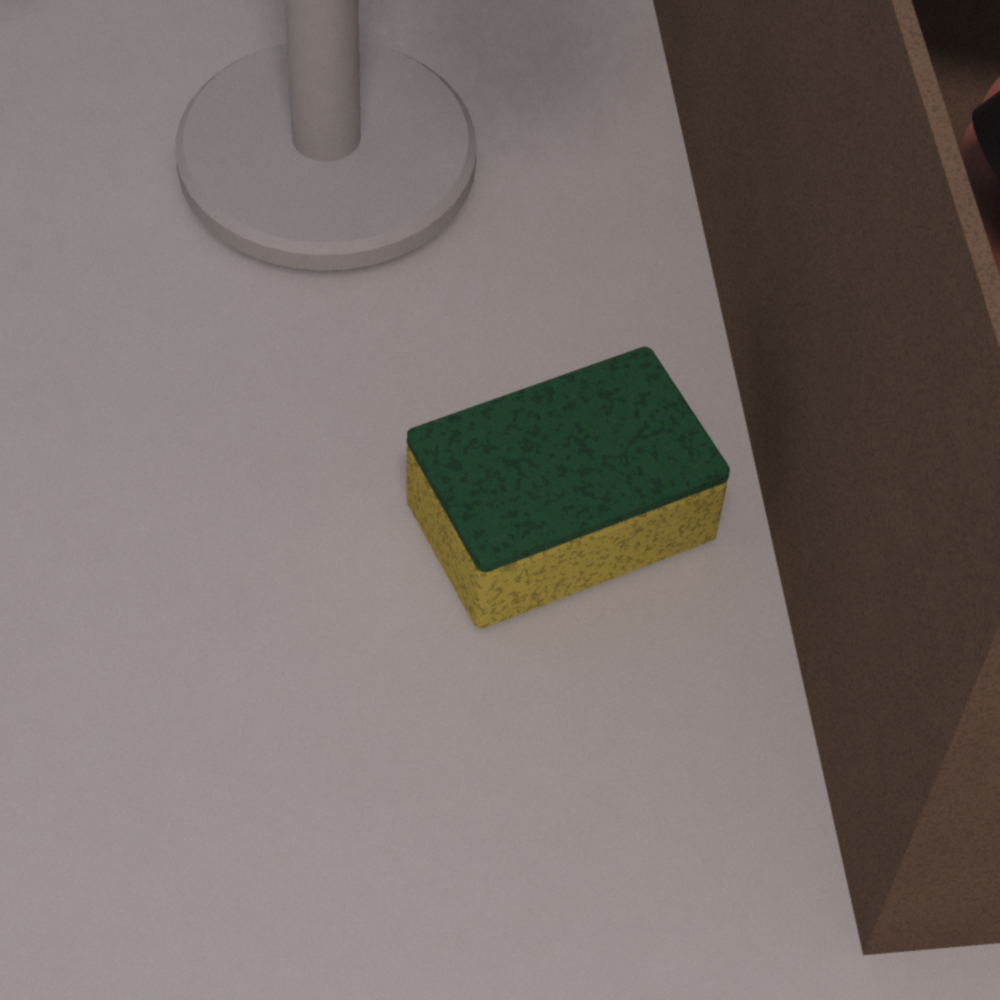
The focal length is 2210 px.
How far from the camera would you say the sponge at pixel x=564, y=485 is? I need it in metres. 0.672 m
Along the viewing direction, how far away is the spot at pixel x=779, y=249? I need it in metres. 0.671 m
Where along the depth axis is the spot at pixel x=495, y=219, counting from the camera? I need it in metres. 0.786 m
how far is the spot at pixel x=495, y=219 from the sponge at pixel x=564, y=485 in real life
I need it in metres. 0.151 m
Tell me the distance between the camera and the spot at pixel x=656, y=546. I need it in metres. 0.692 m
Which is farther away in this picture, the spot at pixel x=985, y=800 or the spot at pixel x=702, y=203? the spot at pixel x=702, y=203
